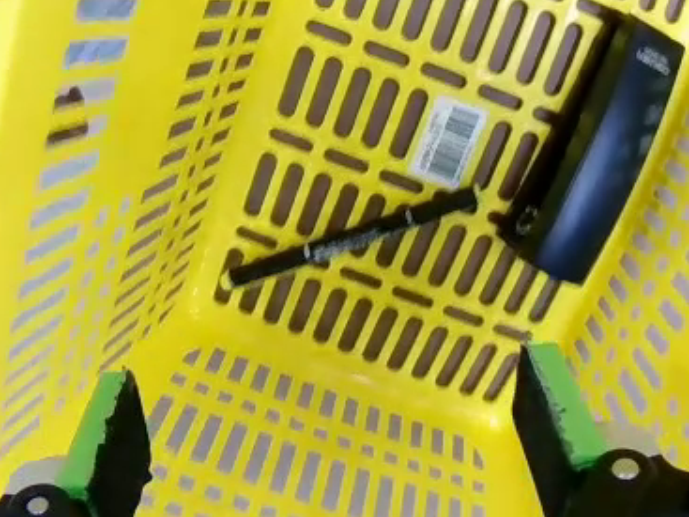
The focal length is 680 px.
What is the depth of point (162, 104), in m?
0.226
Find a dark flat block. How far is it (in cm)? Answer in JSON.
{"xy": [599, 151], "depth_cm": 25.0}
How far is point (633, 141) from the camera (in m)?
0.246
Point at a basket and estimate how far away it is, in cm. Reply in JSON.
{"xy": [151, 85], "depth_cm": 21.2}
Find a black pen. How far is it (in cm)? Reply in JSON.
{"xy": [353, 241], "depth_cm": 31.6}
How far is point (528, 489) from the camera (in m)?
0.286
